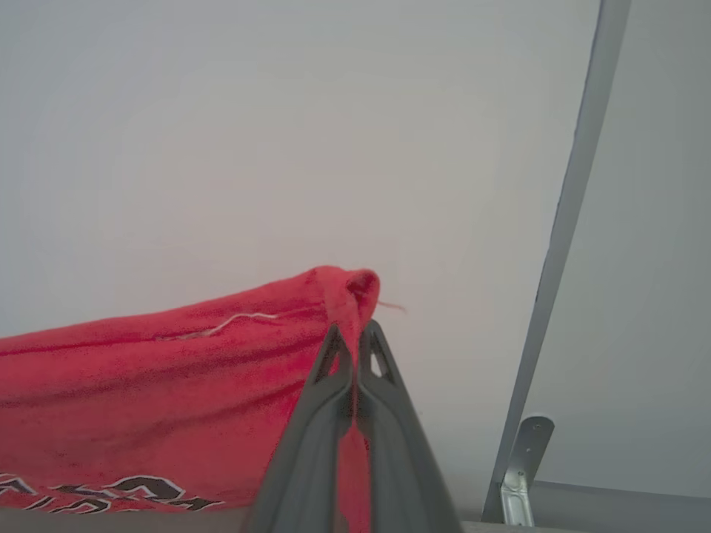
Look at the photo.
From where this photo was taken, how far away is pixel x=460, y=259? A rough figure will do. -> 0.30 meters.
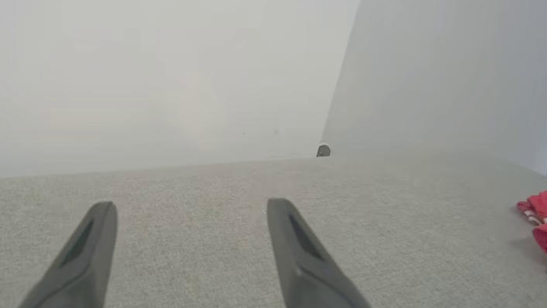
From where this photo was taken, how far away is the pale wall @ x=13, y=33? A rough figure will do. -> 0.42 meters.
